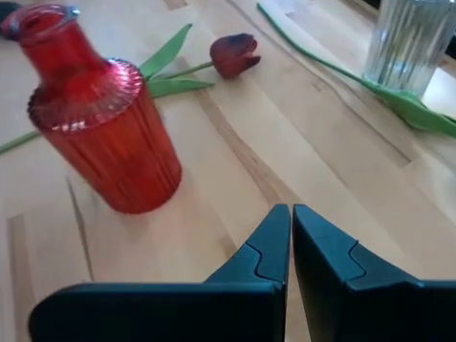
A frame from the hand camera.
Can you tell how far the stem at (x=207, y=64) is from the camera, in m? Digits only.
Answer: 0.29
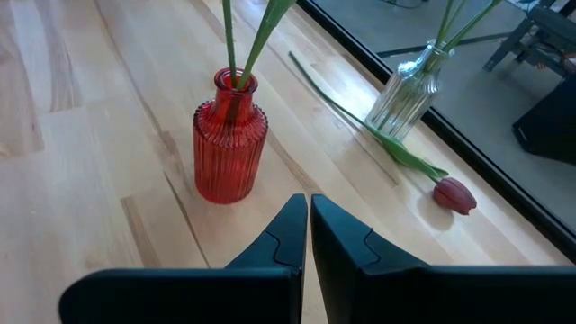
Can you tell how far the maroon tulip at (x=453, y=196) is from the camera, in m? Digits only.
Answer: 0.32
